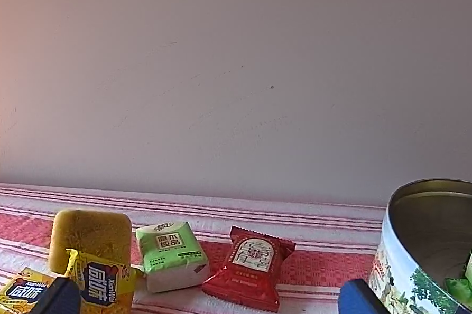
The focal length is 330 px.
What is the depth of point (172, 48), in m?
0.347
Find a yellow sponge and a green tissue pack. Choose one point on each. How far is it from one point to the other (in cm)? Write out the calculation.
Yellow sponge: pixel (91, 235), depth ≈ 23.9 cm
Green tissue pack: pixel (172, 256), depth ≈ 24.3 cm
Offset across the image ≈ 6.4 cm
Depth offset = 24.3 - 23.9 = 0.4 cm
Straight-line distance = √(offset across the image² + depth offset²) = √(6.4² + 0.4²) = 6.4 cm
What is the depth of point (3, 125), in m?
0.426
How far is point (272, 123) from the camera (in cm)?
36.2
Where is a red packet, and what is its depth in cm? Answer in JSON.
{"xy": [251, 267], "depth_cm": 23.4}
